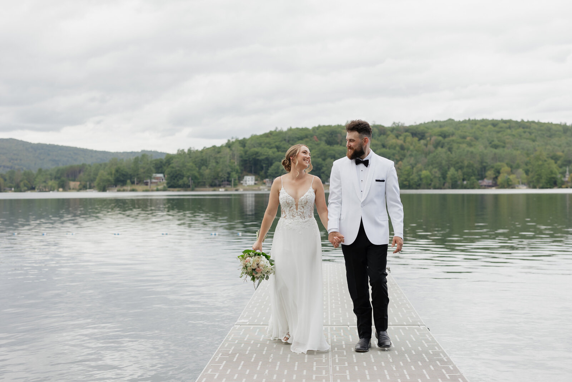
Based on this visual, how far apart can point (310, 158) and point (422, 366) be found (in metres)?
2.39

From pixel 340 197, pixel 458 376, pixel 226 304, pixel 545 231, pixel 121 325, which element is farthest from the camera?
pixel 545 231

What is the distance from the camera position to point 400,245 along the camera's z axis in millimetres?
5211

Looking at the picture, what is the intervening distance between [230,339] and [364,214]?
7.11ft

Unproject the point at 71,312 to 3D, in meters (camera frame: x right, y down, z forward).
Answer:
(-3.68, 2.07, 8.79)

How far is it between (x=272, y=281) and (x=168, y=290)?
5.26m

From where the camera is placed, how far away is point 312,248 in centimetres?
560

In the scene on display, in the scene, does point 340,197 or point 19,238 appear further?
point 19,238

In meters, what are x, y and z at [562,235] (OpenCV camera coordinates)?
(11.24, 1.78, 20.80)

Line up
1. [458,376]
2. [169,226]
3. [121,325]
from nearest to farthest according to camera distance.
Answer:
[458,376] < [121,325] < [169,226]

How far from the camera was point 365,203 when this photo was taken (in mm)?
5270

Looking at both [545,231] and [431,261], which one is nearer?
[431,261]

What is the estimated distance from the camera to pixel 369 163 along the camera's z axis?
5352mm

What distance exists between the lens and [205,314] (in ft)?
27.8

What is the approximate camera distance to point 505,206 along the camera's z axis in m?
46.1

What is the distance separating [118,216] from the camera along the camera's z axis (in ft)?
118

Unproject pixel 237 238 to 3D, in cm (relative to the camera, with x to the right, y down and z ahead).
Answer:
(-194, 188, 2038)

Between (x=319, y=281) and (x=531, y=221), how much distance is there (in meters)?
26.1

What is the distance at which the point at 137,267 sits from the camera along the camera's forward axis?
1369 centimetres

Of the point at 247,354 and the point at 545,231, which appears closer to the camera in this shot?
the point at 247,354

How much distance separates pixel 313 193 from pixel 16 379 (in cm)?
386

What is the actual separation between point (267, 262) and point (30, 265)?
36.0 ft

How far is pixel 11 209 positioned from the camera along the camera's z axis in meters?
50.6
